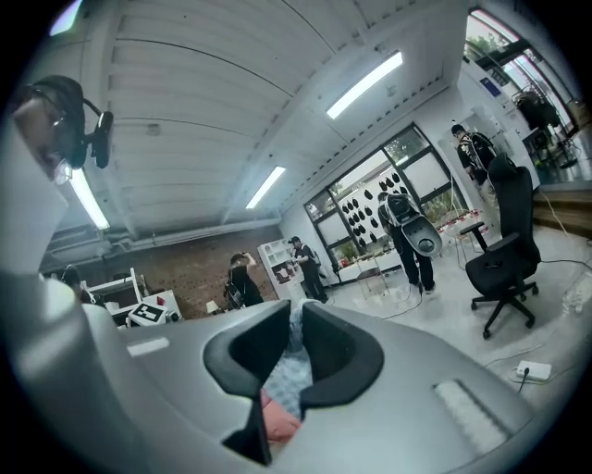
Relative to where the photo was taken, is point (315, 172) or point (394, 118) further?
point (315, 172)

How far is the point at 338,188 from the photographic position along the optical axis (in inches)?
138.05

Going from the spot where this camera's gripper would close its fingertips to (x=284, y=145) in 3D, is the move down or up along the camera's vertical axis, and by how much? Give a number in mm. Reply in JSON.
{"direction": "up", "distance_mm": 1480}

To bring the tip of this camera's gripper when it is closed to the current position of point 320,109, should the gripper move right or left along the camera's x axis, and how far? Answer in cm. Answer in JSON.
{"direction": "right", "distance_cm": 31.6}

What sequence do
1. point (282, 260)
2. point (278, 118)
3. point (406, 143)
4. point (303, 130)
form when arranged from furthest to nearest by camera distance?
1. point (282, 260)
2. point (406, 143)
3. point (303, 130)
4. point (278, 118)

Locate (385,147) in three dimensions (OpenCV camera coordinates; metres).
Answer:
(1.942, -1.907, 2.571)

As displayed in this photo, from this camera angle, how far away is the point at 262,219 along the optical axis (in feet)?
12.912

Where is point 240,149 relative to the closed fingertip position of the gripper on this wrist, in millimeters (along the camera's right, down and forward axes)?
(-855, -1255, 1661)

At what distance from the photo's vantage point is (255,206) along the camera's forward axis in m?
3.657

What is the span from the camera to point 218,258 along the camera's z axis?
117.61 inches

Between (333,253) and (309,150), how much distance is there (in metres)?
2.723

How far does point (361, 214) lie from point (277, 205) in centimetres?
243.8

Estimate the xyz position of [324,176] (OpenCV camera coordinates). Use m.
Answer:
(0.627, -1.401, 3.336)

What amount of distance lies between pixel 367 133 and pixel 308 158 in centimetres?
143.8

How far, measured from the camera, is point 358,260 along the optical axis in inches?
128.04

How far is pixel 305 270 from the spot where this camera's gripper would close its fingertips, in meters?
3.048

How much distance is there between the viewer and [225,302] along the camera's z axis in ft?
8.703

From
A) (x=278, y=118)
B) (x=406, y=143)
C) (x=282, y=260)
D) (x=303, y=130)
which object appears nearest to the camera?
(x=278, y=118)

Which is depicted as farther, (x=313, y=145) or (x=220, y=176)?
(x=313, y=145)

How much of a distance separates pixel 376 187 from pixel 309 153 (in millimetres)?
1719

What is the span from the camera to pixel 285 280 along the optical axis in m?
3.397

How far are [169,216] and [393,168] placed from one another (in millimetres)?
4758

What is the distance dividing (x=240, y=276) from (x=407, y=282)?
8.790 feet

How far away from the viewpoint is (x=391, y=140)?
242.9 cm

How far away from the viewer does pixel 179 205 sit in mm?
2064

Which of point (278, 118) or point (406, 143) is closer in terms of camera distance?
point (278, 118)

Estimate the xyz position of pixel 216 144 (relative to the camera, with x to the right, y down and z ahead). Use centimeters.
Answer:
(-108.0, -114.4, 149.7)
